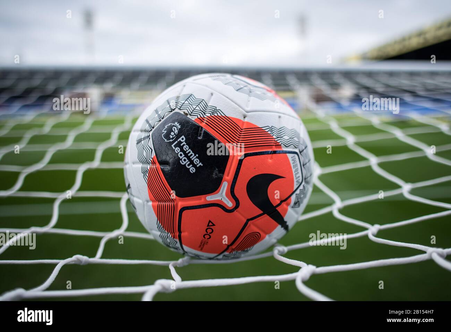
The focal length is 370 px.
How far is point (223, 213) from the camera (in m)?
0.411
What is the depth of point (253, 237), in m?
0.437
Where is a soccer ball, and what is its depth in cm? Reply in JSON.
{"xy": [219, 167], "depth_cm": 40.2}
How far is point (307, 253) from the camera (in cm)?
55.8
